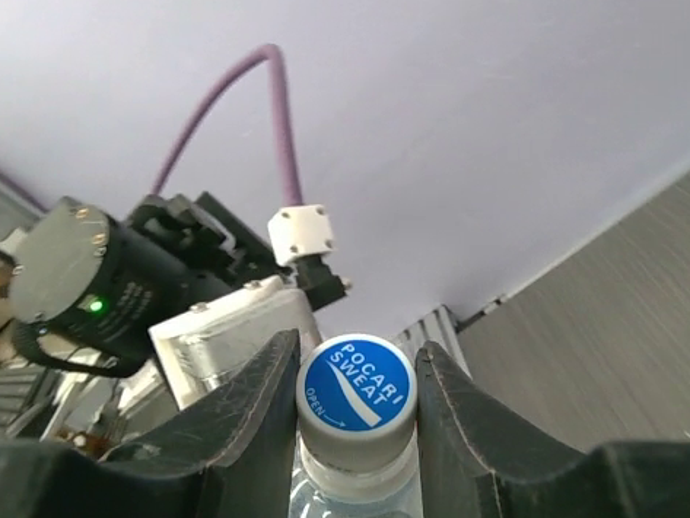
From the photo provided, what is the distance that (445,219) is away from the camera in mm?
828

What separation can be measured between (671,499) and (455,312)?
35.60 inches

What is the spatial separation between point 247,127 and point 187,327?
0.584 m

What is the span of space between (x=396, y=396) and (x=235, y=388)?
4.4 cm

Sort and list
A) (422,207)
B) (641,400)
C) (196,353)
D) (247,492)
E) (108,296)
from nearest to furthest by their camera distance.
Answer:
(247,492) < (196,353) < (108,296) < (641,400) < (422,207)

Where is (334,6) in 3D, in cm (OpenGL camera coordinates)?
(-1.1, 29.0, -66.5)

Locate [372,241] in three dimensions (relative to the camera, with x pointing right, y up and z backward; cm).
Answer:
(4.1, 2.5, -83.9)

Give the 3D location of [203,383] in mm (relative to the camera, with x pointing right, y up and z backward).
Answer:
(-45, -40, -183)

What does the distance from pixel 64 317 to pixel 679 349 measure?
595 mm

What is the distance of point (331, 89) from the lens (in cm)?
71.7

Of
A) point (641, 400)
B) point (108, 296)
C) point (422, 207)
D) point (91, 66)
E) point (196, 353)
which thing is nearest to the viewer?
point (196, 353)

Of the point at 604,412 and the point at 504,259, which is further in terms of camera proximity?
the point at 504,259

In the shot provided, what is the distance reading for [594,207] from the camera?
2.745 feet

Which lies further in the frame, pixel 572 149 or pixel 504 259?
pixel 504 259

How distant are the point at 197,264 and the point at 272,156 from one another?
1.495ft

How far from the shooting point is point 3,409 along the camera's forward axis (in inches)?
29.13

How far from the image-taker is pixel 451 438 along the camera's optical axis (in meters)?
0.083

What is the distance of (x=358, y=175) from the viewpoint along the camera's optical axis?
0.781m

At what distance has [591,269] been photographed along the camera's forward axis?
745 millimetres

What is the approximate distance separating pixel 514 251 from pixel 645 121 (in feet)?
0.831

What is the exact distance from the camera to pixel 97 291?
0.227 meters

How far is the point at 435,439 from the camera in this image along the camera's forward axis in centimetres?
10.2

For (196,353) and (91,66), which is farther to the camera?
(91,66)
